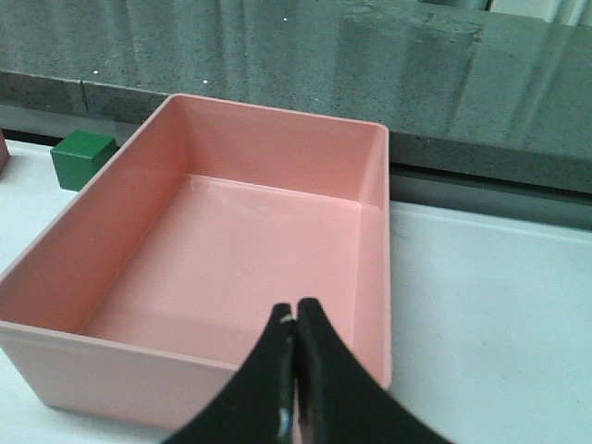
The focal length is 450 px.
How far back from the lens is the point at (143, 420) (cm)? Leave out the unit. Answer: 30.8
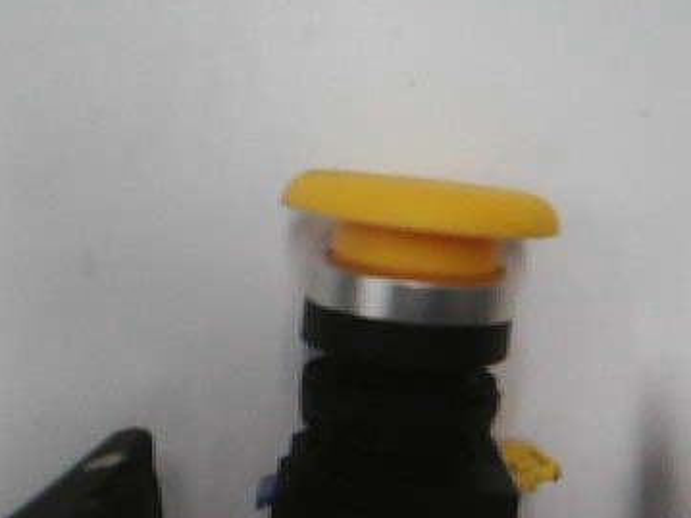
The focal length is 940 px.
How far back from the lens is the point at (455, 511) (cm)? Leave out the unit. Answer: 10.7
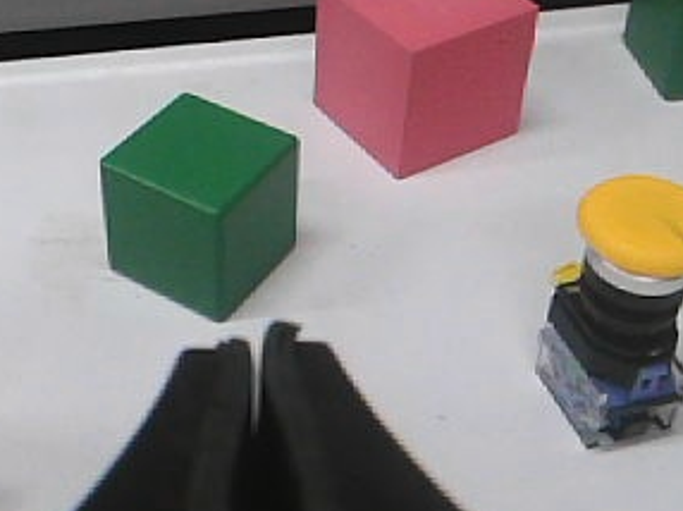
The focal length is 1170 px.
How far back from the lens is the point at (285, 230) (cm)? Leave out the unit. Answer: 40.9
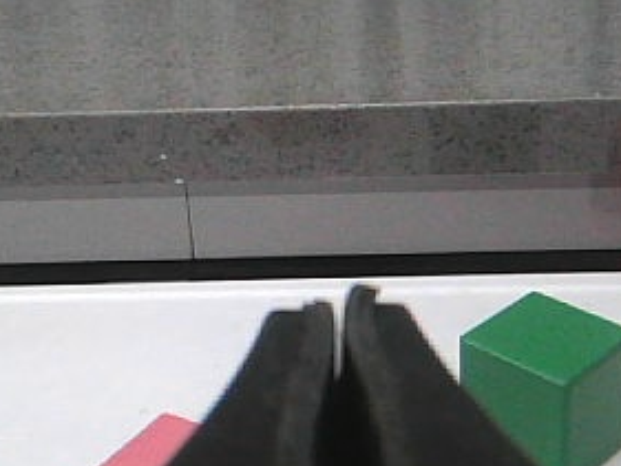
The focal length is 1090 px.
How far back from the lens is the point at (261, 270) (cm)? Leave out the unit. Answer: 58.2
